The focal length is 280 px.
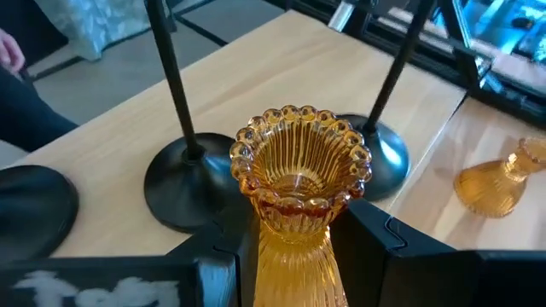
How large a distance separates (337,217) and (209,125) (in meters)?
0.137

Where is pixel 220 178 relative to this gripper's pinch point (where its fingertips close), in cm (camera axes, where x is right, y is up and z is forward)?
(-3.8, 0.4, 4.4)

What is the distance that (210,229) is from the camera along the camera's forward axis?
0.069 metres

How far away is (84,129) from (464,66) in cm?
51.3

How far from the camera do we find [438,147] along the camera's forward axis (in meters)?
0.391

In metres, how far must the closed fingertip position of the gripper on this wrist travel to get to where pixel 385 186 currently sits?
0.082

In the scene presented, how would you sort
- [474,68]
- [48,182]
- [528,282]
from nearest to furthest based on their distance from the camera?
[528,282] < [48,182] < [474,68]

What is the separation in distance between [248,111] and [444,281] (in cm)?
18.1

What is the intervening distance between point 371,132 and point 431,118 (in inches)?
3.33

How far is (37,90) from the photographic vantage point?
5.196 ft

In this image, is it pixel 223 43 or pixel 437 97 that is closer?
pixel 437 97

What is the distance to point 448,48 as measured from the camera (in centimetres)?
46.0

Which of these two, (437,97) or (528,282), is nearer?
(528,282)

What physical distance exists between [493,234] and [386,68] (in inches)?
9.32

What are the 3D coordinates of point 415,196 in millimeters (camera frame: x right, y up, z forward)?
(180, -56, 343)

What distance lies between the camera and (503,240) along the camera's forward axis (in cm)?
31.1

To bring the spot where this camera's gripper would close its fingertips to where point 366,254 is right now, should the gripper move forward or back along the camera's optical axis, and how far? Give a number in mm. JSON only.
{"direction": "back", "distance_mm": 36}

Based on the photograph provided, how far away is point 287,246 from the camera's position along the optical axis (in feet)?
0.325

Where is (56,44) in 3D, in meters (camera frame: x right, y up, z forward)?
(-1.351, 0.678, 1.739)

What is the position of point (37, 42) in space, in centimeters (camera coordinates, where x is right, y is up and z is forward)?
(-140.9, 66.3, 166.1)

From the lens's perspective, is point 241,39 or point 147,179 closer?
point 147,179

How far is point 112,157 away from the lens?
18.2 centimetres

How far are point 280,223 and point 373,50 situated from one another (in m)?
0.238

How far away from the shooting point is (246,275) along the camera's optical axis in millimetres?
74

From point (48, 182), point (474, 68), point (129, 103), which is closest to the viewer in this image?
point (48, 182)

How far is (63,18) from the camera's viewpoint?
1.613 meters

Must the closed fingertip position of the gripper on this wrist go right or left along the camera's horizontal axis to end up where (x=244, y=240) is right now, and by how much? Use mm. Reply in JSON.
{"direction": "left", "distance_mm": 17}
